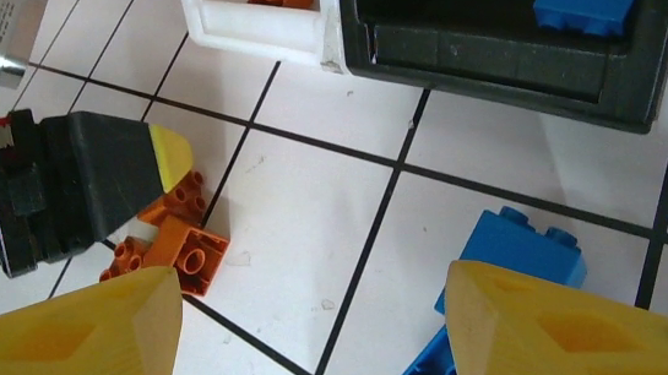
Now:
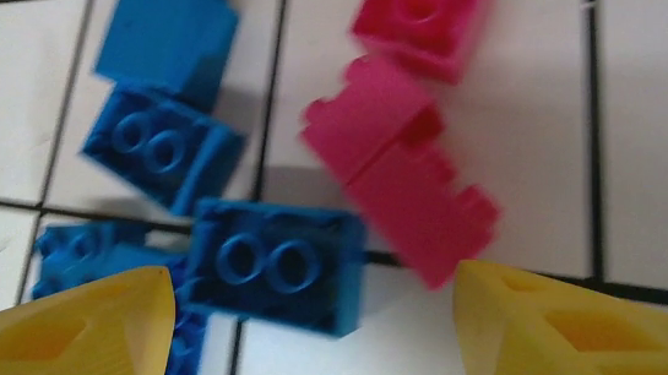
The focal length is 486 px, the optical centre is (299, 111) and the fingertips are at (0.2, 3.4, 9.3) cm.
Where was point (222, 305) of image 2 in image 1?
out of view
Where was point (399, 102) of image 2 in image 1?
out of view
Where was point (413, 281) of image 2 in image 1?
out of view
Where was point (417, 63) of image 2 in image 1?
out of view
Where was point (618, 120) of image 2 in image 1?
out of view
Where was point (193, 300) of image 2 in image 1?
out of view
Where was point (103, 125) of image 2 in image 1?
[425, 359]
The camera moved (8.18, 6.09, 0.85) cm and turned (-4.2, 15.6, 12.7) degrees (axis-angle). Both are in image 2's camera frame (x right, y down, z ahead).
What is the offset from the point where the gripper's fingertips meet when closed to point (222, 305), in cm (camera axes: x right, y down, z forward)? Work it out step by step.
Match in image 1: out of view, so can't triangulate
Depth by eye ≈ 13.6 cm
Right of the camera = (x − centre x) × depth / focal length = (222 − 299) × 13.6 / 486 = -2.2 cm
Down from the camera = (y − centre y) × depth / focal length = (305 − 111) × 13.6 / 486 = 5.4 cm
Offset = (right, down, depth) − fingertips = (-2.2, 5.4, 13.6) − (0.2, 3.4, 9.3) = (-2.4, 2.0, 4.3) cm
Would the fingertips close on that exact spot? no
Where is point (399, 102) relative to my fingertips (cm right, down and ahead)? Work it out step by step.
Match in image 1: out of view, so can't triangulate
Depth by eye ≈ 12.1 cm
Right of the camera = (x − centre x) × depth / focal length = (399 − 299) × 12.1 / 486 = 2.5 cm
Down from the camera = (y − centre y) × depth / focal length = (102 − 111) × 12.1 / 486 = -0.2 cm
Offset = (right, down, depth) − fingertips = (2.5, -0.2, 12.1) − (0.2, 3.4, 9.3) = (2.3, -3.6, 2.8) cm
Would the fingertips close on that exact spot? no
